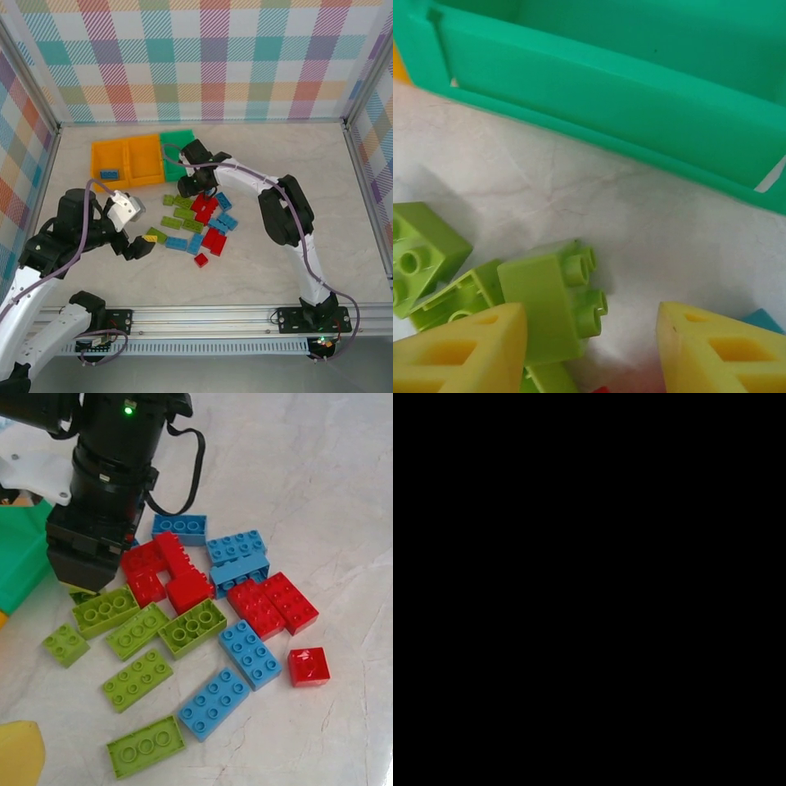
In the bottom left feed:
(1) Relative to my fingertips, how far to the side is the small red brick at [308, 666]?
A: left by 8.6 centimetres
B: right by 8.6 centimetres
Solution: B
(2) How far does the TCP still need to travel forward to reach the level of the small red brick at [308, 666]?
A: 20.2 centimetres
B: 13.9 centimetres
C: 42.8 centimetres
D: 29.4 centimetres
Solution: A
